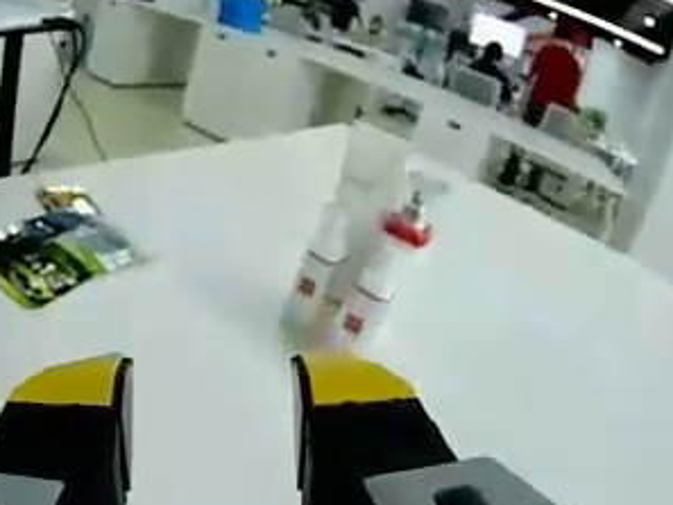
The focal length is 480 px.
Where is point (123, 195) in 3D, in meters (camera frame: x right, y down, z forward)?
(-0.248, -0.062, 0.519)

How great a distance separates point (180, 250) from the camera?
1.539 ft

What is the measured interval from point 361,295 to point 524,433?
0.699 feet

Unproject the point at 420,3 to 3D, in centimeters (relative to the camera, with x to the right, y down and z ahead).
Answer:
(101.7, -255.4, 458.9)

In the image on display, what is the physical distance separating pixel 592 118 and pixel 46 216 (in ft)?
17.744

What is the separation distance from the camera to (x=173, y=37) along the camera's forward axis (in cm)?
341.3

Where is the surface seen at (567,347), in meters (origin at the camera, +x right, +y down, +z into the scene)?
(0.301, 0.133, 0.561)

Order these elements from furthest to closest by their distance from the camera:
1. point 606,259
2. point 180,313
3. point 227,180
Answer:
point 606,259
point 227,180
point 180,313

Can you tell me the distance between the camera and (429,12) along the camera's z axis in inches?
181.51

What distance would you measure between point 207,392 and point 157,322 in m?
0.080

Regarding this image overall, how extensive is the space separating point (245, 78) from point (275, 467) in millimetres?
2817

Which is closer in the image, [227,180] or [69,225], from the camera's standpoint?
[69,225]

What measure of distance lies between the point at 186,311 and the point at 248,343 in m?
0.059

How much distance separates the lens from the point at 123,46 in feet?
10.296

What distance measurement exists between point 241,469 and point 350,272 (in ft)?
0.586

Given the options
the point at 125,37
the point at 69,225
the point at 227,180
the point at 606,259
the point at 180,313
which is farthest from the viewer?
the point at 125,37

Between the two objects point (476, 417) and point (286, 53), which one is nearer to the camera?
point (476, 417)

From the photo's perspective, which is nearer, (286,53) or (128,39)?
(286,53)

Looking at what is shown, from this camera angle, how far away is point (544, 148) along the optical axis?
2.431m

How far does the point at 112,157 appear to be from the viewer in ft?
7.486

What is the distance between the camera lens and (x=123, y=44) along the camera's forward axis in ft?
10.263

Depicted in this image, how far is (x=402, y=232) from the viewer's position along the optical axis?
0.372 metres

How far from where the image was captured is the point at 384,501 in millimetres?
68
